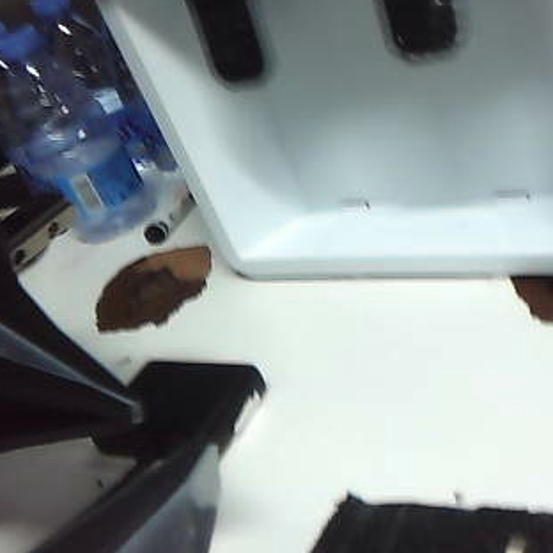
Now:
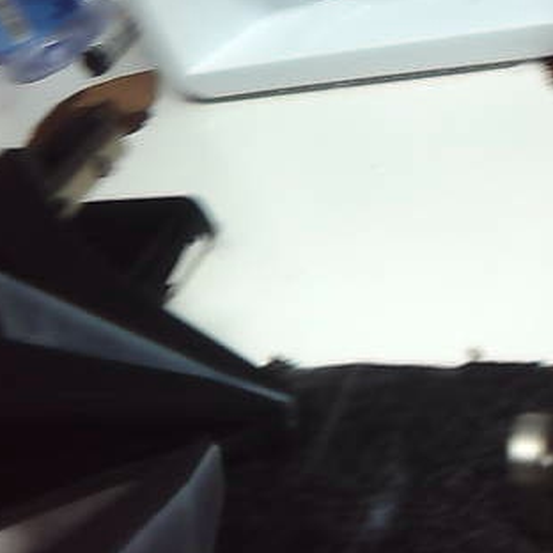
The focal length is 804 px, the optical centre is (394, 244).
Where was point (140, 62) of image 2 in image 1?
[193, 239]
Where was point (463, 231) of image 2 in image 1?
[450, 407]
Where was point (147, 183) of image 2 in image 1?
[206, 342]
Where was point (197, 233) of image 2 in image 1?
[251, 391]
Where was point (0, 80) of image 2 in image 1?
[71, 239]
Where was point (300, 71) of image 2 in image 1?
[328, 265]
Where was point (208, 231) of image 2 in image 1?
[259, 389]
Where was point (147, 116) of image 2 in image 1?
[204, 286]
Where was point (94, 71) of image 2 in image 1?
[153, 242]
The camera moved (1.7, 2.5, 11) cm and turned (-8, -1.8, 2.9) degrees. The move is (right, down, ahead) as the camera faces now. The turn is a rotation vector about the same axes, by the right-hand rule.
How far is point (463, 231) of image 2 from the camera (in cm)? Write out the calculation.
Same point in image 1: (450, 407)
Lens distortion: small
Corrected for the turn = (450, 407) rotated by (8, 1.8, -2.9) degrees = (479, 289)
Shift in y = 289 - 231 = 58 px
Pixels from centre = 289 - 244 = 45 px
Depth = (focal length * move down - pixels from centre * move ahead) / shift = (804 * 2.5 - 45 * 11) / 58 = (2010 - 495) / 58 = 1515 / 58 = 26.1 cm
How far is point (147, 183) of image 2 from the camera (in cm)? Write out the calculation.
Same point in image 1: (206, 342)
Lens distortion: small
Corrected for the turn = (206, 342) rotated by (8, 1.8, -2.9) degrees = (236, 238)
Shift in x = 236 - 147 = 89 px
Pixels from centre = 236 - 394 = -158 px
Depth = (focal length * move right - pixels from centre * move ahead) / shift = (804 * 1.7 - (-158) * 11) / 89 = (1366.8 - (-1738)) / 89 = 3104.8 / 89 = 34.9 cm
